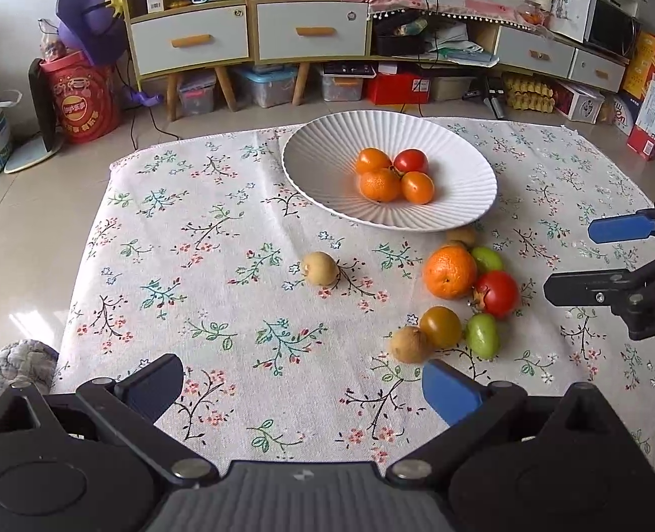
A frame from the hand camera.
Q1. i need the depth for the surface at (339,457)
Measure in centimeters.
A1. 20.4

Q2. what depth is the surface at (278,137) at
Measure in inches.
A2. 17.4

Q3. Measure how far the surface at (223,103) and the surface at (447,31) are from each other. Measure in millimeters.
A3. 875

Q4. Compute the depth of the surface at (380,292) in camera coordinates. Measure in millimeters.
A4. 292

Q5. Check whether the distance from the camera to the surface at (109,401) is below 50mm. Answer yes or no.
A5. No

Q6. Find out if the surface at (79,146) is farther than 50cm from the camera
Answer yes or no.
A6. Yes

